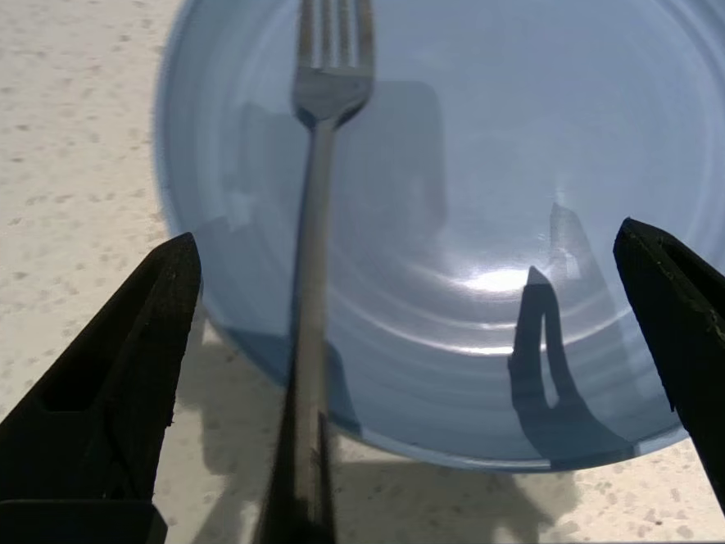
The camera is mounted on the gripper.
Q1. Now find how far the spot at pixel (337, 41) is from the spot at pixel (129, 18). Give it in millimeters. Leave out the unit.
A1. 86

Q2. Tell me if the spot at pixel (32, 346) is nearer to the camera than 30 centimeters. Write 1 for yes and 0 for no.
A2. 1

